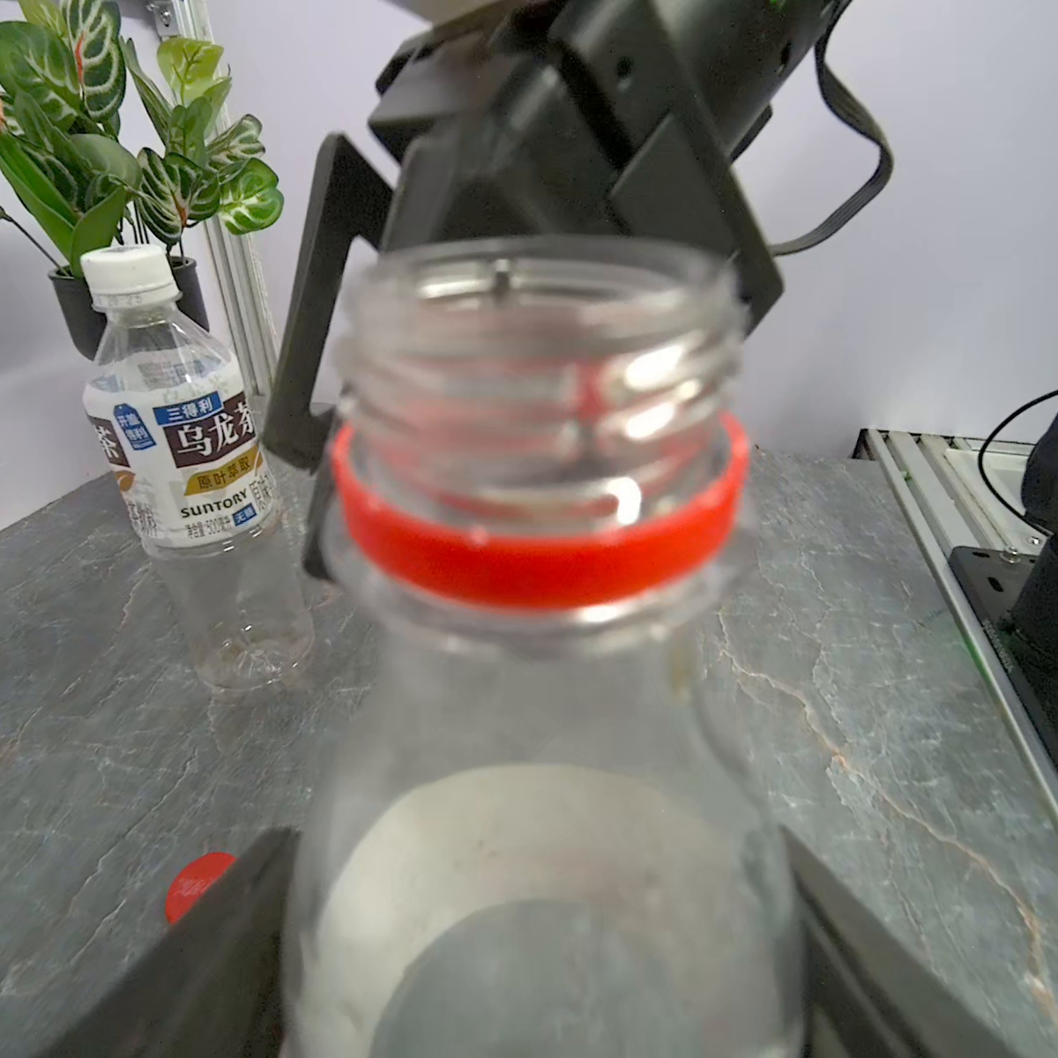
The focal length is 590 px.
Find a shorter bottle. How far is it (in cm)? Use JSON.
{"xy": [166, 398], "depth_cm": 24.8}
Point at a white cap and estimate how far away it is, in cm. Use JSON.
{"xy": [130, 280], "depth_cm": 23.7}
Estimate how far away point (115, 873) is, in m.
0.250
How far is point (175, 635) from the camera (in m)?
0.371
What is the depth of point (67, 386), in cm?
55.5
